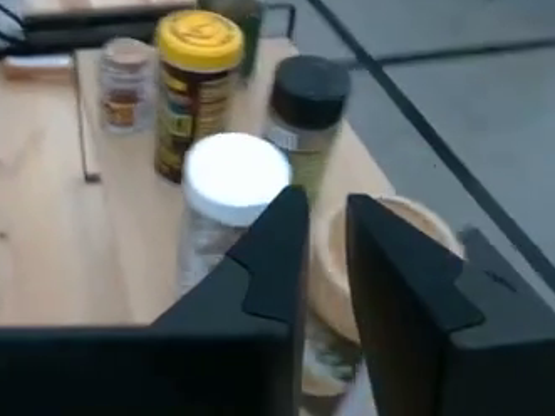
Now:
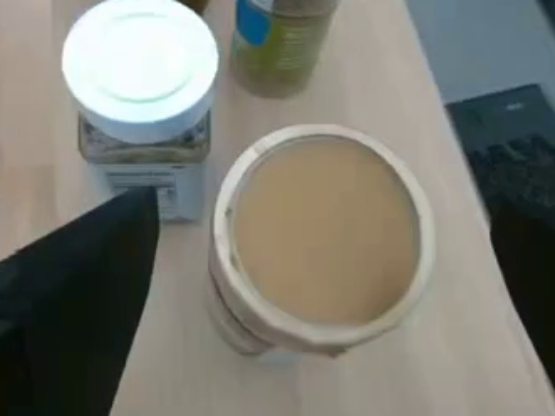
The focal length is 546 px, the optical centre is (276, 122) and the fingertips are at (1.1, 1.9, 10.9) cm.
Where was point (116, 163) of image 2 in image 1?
[216, 252]
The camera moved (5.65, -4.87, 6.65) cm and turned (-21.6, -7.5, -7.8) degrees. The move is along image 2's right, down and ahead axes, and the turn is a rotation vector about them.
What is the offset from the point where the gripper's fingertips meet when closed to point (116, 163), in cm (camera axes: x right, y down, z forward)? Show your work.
Same point in image 1: (216, 252)
Lens distortion: small
Corrected for the turn = (216, 252) rotated by (21.6, 7.5, 7.8) degrees = (286, 39)
Parallax in x = 286 − 116 = 170 px
Pixels from centre = 286 − 276 = 10 px
Depth = (focal length × move right − pixels from centre × move ahead) / parallax = (546 × 5.65 − 10 × 6.65) / 170 = (3084.9 − 66.5) / 170 = 3018.4 / 170 = 17.8 cm
Right of the camera = (x − centre x) × depth / focal length = (116 − 276) × 17.8 / 546 = -5.2 cm
Down from the camera = (y − centre y) × depth / focal length = (163 − 122) × 17.8 / 546 = 1.3 cm
From the fingertips = (right, down, depth) − fingertips = (-5.2, 1.3, 17.8) − (1.1, 1.9, 10.9) = (-6.3, -0.6, 6.9) cm
Is that point where the fingertips would close? no
